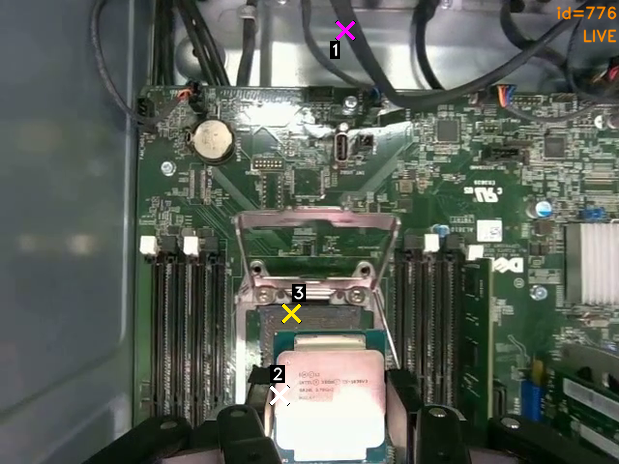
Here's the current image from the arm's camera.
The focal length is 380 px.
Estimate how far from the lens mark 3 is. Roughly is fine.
19 cm
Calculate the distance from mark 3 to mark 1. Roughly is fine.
13 cm
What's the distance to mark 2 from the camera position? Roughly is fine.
14 cm
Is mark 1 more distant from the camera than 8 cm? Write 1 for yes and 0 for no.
1
